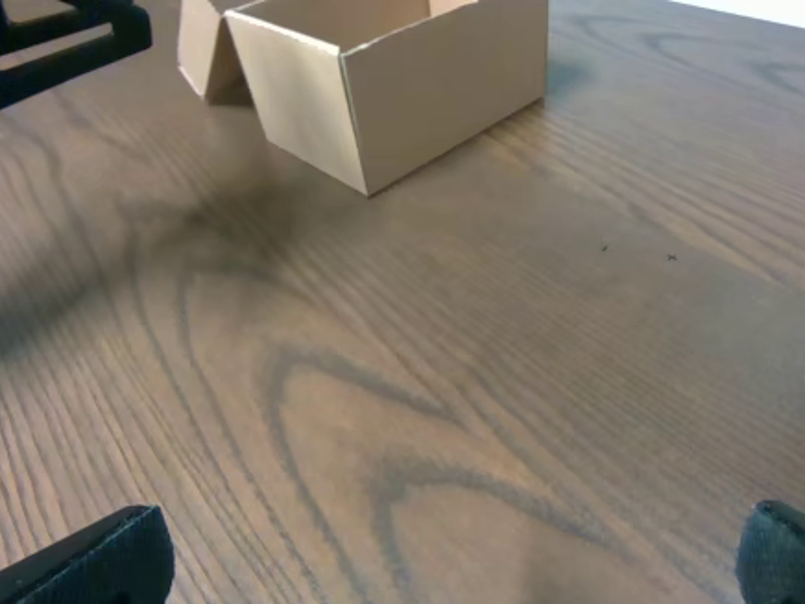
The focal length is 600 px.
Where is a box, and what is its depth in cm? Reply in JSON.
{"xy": [384, 76], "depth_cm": 36.9}
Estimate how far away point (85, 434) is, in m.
0.291
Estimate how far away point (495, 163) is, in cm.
43.1
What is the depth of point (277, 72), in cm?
40.4
